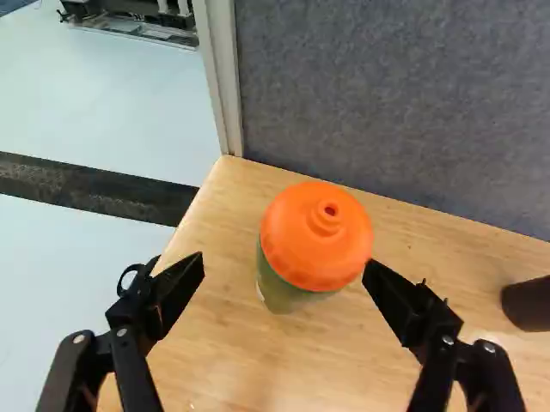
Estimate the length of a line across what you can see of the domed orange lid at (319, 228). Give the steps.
True span ≈ 6.6 cm
Opposite edges: (289, 282), (342, 190)
Apparent span = √((342 - 289)² + (282 - 190)²) = 106 px
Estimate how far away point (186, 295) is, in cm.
15.2
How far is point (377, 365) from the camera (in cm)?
26.4
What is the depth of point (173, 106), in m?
1.502
